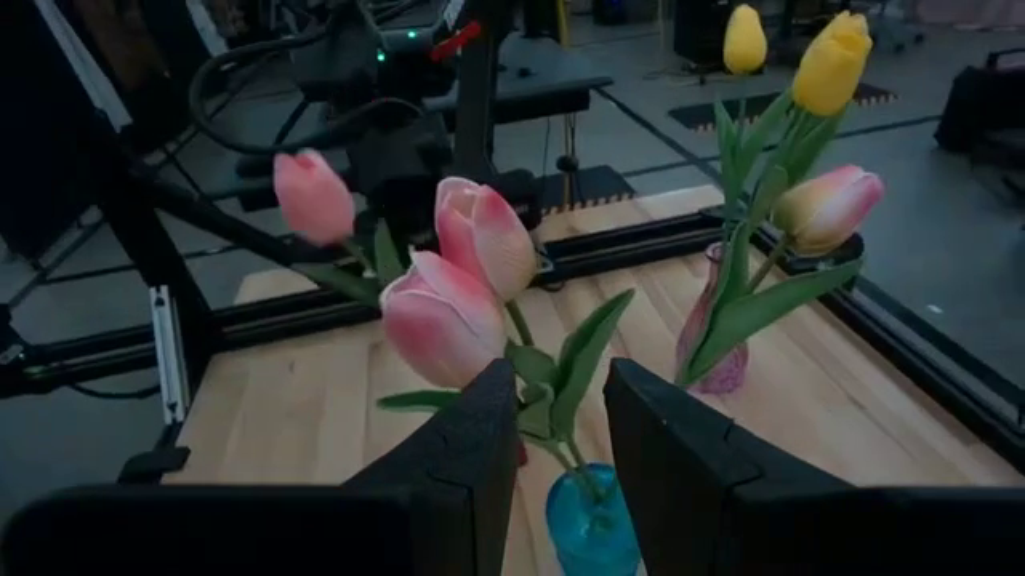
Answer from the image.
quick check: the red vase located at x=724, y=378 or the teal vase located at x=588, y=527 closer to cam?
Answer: teal vase
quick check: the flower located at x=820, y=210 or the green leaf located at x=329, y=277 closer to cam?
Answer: flower
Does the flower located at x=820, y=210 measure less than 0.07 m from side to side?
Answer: yep
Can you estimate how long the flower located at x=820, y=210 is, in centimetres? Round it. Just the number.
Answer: 4
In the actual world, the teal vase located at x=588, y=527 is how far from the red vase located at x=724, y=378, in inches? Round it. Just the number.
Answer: 10
